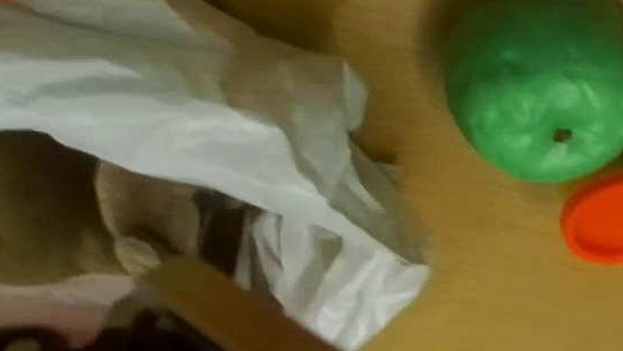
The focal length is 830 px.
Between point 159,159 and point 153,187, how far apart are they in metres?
0.051

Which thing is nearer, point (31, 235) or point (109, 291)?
point (31, 235)

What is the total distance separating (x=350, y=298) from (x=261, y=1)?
0.458ft

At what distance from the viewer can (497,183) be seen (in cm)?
42.1

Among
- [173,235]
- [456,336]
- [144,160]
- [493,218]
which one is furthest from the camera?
[456,336]

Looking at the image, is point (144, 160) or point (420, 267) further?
point (420, 267)

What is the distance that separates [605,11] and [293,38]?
12.8cm

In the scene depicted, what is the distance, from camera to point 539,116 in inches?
11.77

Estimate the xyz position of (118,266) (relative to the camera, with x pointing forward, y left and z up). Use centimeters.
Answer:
(35.2, 8.1, -3.8)

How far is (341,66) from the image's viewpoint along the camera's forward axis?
1.066 ft

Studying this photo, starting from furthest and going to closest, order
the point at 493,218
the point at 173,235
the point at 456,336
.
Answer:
the point at 456,336
the point at 493,218
the point at 173,235

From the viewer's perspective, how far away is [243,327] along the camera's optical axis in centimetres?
10.7

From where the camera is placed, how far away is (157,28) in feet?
0.940

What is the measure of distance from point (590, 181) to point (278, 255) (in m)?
0.143

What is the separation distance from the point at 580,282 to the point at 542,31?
0.751 ft

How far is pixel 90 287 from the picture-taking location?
429mm

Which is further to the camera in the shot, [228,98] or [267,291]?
[267,291]

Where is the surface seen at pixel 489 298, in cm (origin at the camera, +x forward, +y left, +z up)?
(48.8, -10.3, -7.1)

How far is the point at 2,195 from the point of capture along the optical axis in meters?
0.339

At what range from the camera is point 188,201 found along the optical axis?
32.3 cm

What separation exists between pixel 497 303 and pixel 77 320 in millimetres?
237

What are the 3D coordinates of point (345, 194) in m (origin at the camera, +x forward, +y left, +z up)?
(0.309, -0.013, -0.007)

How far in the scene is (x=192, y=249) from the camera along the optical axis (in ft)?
1.076
